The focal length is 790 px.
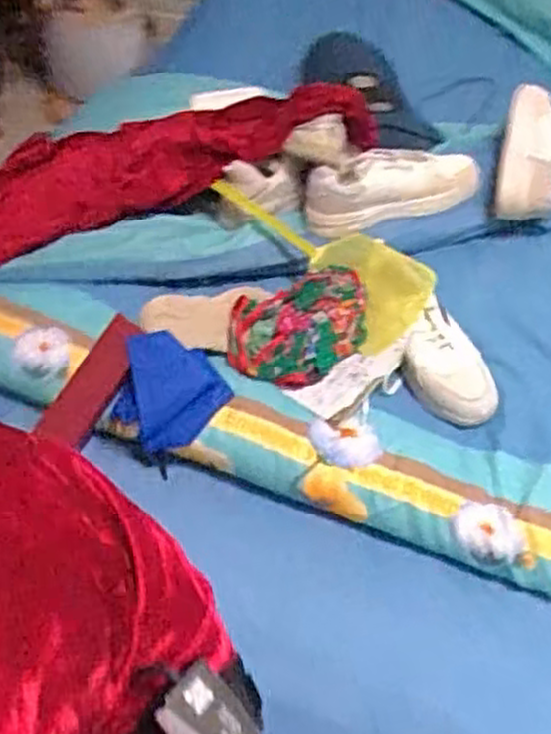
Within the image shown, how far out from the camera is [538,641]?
860 mm

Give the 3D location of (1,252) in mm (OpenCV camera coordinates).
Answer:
(-419, -175, 1201)

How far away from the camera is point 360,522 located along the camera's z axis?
0.93 m

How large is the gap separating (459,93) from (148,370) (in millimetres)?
922

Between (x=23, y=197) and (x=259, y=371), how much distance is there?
1.633 feet

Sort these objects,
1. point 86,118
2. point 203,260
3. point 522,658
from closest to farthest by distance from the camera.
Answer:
point 522,658 < point 203,260 < point 86,118

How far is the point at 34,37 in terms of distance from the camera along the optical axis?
7.255 ft

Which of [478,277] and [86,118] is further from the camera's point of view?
[86,118]

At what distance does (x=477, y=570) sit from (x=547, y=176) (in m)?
0.59

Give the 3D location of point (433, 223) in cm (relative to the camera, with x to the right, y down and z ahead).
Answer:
(23.2, -21.2, 116.3)

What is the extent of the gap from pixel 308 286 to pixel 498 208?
1.159 feet

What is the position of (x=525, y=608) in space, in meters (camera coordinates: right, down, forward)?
(0.272, 0.263, 0.872)

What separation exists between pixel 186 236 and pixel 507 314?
1.585 ft

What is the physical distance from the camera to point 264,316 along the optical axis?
3.287ft

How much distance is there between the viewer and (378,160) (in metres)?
1.11

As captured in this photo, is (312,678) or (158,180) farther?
(158,180)

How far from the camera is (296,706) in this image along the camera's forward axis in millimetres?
884

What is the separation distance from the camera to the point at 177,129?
1187 mm

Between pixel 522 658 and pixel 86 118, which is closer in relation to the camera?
pixel 522 658

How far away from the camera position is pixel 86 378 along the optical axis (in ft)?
3.25

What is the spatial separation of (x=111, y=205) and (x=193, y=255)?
6.34 inches

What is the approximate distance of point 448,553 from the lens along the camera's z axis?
896 mm

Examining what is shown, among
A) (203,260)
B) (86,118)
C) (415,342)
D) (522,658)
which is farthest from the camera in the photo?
(86,118)
